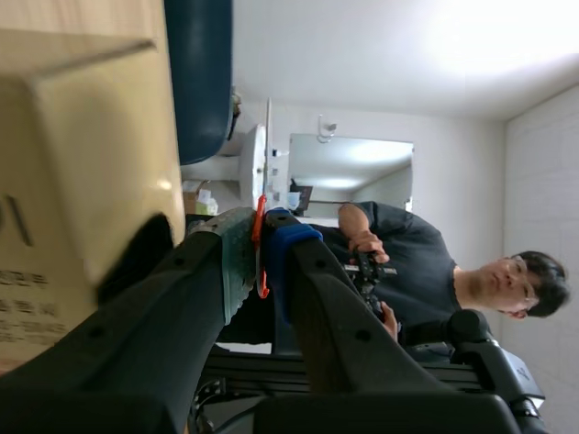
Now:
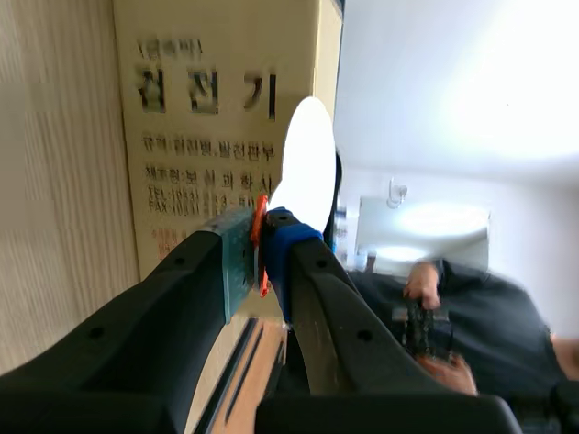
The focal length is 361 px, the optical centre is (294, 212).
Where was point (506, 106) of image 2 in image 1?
[428, 40]
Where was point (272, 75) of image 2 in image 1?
[11, 198]
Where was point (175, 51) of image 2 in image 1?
out of view
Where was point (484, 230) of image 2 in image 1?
[409, 159]
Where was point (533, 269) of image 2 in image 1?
[449, 196]
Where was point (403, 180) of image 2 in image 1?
[331, 116]
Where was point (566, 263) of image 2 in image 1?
[477, 189]
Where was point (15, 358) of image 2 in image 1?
out of view
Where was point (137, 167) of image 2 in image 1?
out of view
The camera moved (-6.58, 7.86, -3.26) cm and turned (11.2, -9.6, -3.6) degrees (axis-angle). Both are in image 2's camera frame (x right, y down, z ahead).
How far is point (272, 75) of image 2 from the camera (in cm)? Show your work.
Same point in image 1: (11, 198)
Lens distortion: small
Without the rotation = (11, 198) rotated by (-11.2, 9.6, 3.6) degrees = (96, 253)
Parallax in y = 253 − 75 = 178 px
Pixels from centre = 253 − 212 = 41 px
Depth = (focal length × move down − pixels from centre × move ahead) / parallax = (361 × 7.86 − 41 × (-3.26)) / 178 = (2837.46 − (-133.66)) / 178 = 2971.12 / 178 = 16.7 cm
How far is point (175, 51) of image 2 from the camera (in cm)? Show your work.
Same point in image 1: out of view, so can't triangulate
Estimated depth ≈ 17.4 cm
